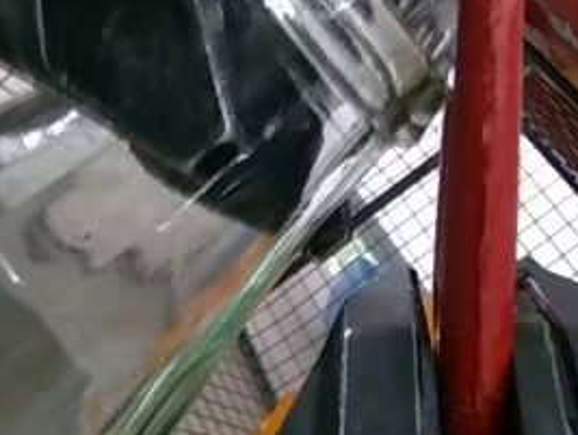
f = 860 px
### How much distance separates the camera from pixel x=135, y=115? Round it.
3in

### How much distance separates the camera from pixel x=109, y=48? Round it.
3in

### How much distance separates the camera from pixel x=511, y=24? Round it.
3in

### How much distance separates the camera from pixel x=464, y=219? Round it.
3in

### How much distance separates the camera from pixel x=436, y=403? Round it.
3in

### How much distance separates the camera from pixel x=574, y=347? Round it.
3in

